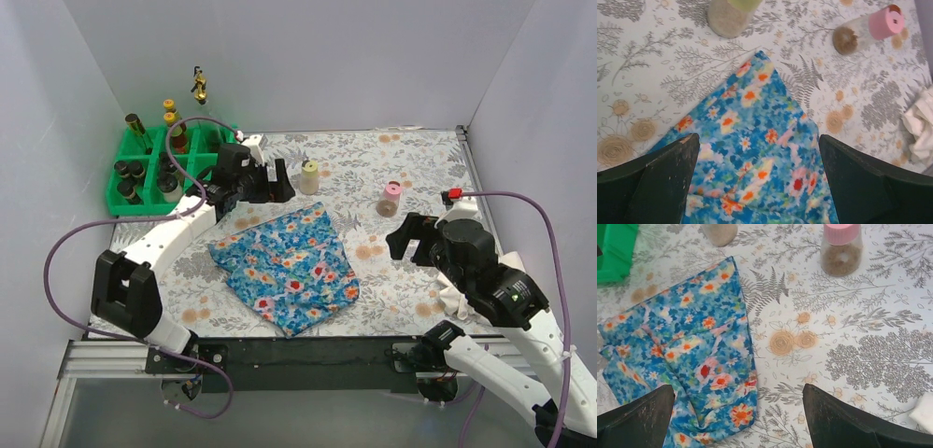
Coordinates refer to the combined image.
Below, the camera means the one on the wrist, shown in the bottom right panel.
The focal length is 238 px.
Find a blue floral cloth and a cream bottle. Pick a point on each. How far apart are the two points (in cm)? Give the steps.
Blue floral cloth: at (685, 357), depth: about 45.7 cm
Cream bottle: at (718, 224), depth: about 44.6 cm
Difference across the image: about 26.0 cm
Depth difference = 45.7 - 44.6 = 1.1 cm
Straight-line distance = sqrt(difference across the image^2 + depth difference^2) = sqrt(26.0^2 + 1.1^2) = 26.0 cm
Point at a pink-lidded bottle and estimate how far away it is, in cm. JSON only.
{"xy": [841, 246], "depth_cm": 32.6}
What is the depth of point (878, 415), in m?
0.335
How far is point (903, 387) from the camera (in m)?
0.330
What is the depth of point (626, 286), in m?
0.576
